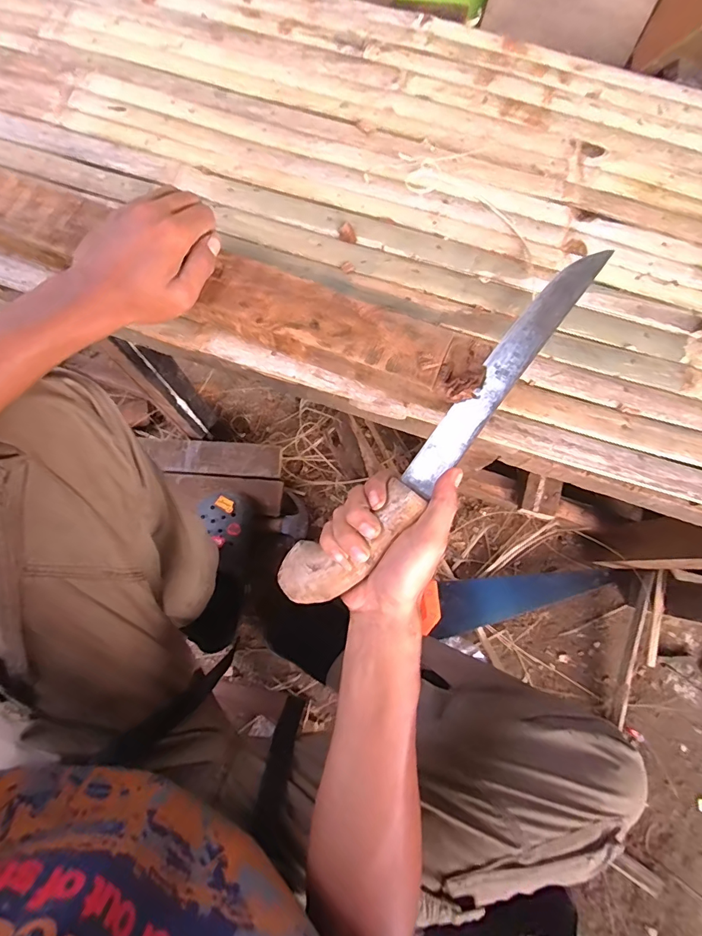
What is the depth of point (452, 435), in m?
0.331
